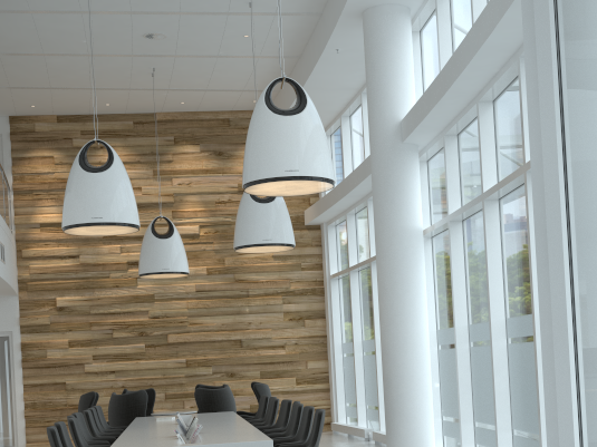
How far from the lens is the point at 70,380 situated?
1979 centimetres

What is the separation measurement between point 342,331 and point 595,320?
1637 cm

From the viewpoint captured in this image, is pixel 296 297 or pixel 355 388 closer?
pixel 355 388

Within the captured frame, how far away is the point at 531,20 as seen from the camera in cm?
412

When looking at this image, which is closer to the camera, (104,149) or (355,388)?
(355,388)

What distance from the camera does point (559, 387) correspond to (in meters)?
3.83

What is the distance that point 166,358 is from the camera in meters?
20.0

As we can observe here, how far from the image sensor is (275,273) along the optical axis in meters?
20.4

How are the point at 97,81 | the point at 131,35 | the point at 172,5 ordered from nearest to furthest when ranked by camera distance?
the point at 172,5
the point at 131,35
the point at 97,81

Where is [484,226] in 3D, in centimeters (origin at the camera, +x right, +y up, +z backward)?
(206, -4, -1094)

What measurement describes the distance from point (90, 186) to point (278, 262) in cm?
948

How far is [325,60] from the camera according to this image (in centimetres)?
1594

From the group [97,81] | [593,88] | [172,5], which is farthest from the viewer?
[97,81]

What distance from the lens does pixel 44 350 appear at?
1984 cm

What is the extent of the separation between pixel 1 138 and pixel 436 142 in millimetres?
10758

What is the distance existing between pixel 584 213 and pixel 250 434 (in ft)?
21.7

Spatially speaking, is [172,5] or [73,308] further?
[73,308]

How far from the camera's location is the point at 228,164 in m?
20.7

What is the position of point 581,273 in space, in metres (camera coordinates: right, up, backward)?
(1.11, -0.19, -3.84)

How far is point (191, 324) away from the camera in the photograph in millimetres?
20168

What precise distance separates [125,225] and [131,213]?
18cm

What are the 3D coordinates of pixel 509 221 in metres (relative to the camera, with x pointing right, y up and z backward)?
(2.25, 0.02, -10.57)

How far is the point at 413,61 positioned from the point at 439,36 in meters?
1.01
